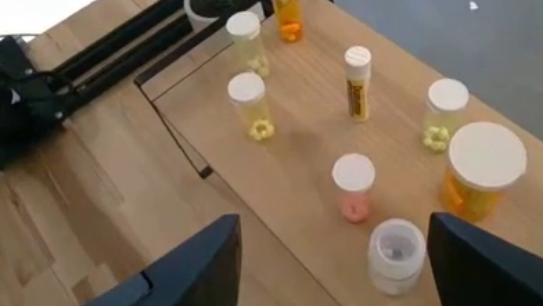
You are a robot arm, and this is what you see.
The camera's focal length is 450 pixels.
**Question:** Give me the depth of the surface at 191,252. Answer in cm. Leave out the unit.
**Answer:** 8.3

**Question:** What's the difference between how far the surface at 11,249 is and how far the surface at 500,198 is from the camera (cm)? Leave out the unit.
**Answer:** 22.3

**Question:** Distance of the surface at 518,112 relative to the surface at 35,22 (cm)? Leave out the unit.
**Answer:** 202.7

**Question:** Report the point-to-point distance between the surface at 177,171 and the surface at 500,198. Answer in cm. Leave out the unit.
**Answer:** 36.5

